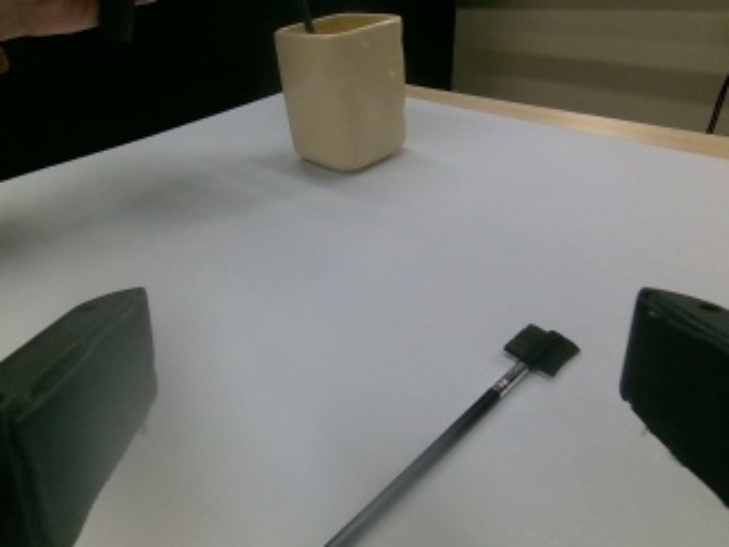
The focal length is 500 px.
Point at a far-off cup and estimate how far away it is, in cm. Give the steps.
Position in the image: (342, 87)
Opposite edges: (284, 96), (405, 88)
Size in pixels = √((405 - 284)² + (96 - 88)²) = 121 px
Real size ≈ 9.9 cm
Distance = focal length × real size / size in pixels = 500 × 9.9 / 121 = 40.9 cm
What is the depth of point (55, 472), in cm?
6.1
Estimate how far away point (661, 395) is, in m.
0.081
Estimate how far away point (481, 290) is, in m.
0.270
